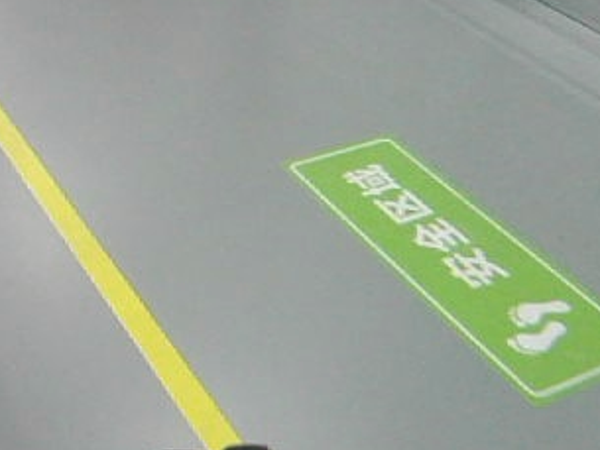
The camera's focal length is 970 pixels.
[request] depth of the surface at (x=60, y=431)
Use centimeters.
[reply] 137.1 cm
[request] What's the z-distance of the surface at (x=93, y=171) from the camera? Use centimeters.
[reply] 191.6 cm
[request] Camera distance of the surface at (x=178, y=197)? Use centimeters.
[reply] 187.0 cm
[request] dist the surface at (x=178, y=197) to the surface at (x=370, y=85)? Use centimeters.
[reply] 65.6 cm
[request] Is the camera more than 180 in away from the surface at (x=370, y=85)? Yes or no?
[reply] No
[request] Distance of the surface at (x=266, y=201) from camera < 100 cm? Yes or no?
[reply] No
